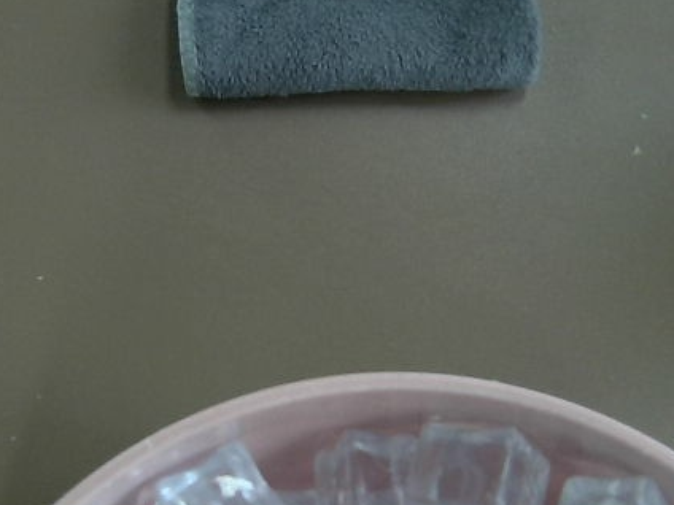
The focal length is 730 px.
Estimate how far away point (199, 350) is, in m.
0.246
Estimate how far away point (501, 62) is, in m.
0.248
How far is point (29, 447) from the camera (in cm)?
24.1
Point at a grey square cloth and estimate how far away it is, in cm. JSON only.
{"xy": [278, 16], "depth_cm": 25.2}
